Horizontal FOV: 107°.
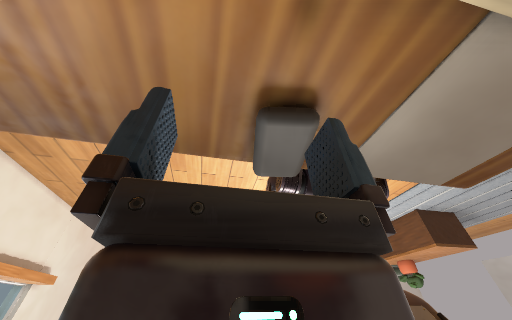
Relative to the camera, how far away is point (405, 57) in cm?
14.8

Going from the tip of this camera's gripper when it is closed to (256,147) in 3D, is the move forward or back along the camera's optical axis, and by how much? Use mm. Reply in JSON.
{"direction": "forward", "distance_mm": 72}

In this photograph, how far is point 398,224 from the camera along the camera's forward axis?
2.438 meters

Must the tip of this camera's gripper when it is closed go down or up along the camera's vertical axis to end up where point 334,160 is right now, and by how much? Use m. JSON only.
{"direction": "down", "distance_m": 0.023}

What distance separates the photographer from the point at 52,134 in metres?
0.205

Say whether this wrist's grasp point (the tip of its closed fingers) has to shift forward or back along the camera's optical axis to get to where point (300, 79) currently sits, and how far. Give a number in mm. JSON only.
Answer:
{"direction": "forward", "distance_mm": 32}

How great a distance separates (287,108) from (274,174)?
0.288ft

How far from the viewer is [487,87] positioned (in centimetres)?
16.6

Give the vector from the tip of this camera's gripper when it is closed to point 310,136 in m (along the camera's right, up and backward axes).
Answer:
(0.057, 0.000, -0.055)

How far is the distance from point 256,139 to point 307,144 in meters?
0.052

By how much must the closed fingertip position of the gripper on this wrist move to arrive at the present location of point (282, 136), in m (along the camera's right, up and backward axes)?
(0.030, 0.000, -0.053)

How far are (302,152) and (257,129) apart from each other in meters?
0.056

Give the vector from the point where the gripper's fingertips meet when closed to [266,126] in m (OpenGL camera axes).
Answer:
(0.014, 0.008, -0.043)

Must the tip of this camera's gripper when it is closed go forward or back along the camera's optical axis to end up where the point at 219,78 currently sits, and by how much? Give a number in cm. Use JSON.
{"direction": "forward", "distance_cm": 3.0}

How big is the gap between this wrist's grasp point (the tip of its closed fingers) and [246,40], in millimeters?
64

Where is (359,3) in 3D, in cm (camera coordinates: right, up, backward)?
(6.6, 9.9, -12.2)

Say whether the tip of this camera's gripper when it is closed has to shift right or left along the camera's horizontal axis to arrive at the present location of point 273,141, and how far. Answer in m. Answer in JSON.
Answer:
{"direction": "right", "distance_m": 0.021}

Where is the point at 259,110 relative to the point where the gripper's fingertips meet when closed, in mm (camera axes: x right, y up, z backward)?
(8, 23, -48)

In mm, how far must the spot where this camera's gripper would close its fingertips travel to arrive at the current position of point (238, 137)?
85

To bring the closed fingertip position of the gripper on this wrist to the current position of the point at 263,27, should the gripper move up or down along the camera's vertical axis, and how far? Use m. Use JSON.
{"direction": "up", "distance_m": 0.068}
